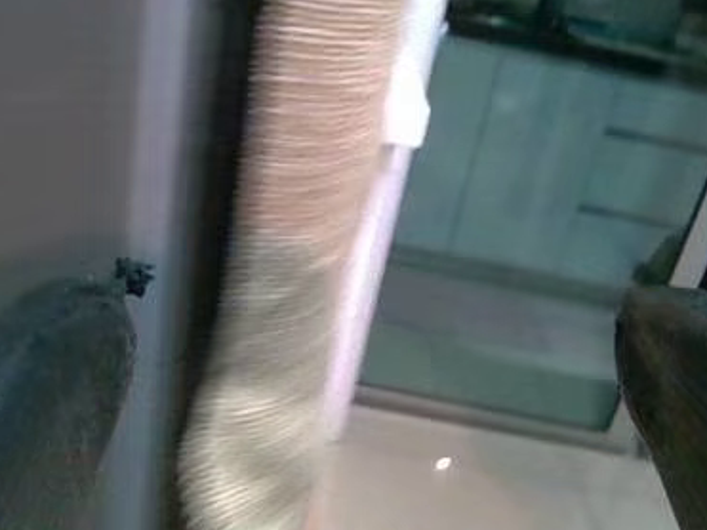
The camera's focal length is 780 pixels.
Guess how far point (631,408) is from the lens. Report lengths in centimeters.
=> Somewhere near 9.7 centimeters.
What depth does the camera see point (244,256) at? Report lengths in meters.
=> I'd estimate 0.159 meters.
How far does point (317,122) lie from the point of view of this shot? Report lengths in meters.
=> Estimated at 0.152 meters.
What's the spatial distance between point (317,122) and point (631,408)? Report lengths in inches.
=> Roughly 3.2 inches.
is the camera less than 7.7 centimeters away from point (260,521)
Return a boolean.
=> False
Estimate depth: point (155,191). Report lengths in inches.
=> It's 6.0 inches away.
